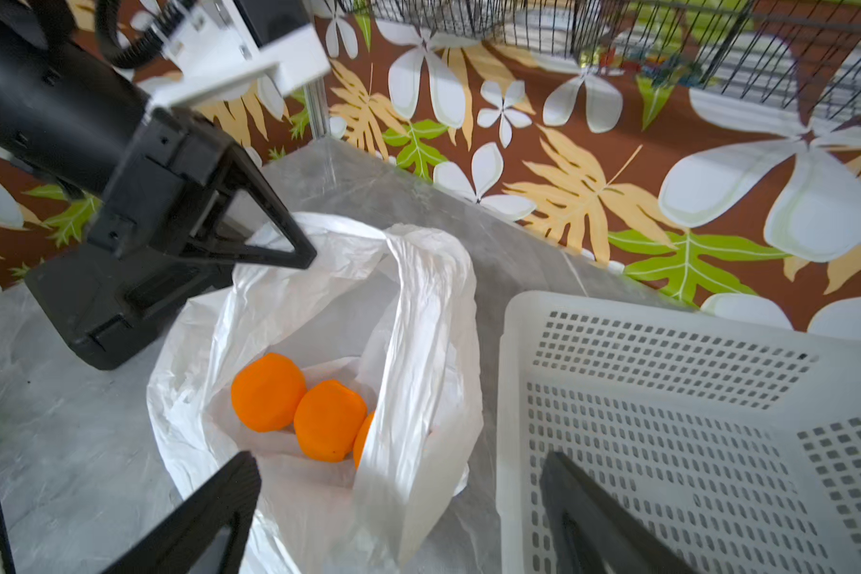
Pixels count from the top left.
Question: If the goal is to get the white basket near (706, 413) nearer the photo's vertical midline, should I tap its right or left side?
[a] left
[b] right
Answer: b

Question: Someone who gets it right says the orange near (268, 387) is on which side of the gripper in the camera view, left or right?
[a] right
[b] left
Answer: b

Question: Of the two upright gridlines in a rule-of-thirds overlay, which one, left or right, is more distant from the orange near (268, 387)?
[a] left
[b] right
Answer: b

